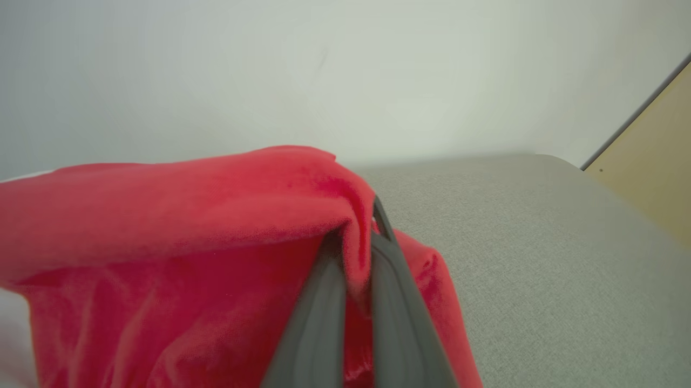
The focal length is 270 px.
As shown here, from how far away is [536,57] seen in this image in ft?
1.287

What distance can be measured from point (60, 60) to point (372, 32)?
28.8 centimetres

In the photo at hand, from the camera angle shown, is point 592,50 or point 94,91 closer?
point 94,91

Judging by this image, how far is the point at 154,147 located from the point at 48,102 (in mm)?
97

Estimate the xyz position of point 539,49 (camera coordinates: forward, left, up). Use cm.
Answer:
(38.2, -28.2, 20.6)

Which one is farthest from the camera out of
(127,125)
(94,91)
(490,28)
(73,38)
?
(490,28)

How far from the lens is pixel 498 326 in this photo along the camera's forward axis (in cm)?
24.2

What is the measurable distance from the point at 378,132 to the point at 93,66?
32.9cm

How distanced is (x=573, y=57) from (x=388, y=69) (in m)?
0.330

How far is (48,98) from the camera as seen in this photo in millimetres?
230

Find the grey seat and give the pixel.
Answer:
(539,243)

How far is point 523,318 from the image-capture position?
253 mm

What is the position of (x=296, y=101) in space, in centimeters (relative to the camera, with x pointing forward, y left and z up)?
(32.5, 5.9, 10.9)

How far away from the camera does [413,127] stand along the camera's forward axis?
425 millimetres

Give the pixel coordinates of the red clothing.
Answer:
[162, 227]

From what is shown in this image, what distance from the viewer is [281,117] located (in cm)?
33.5

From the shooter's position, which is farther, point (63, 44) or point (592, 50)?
point (592, 50)

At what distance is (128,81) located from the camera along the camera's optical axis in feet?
0.807

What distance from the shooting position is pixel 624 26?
1.319 ft
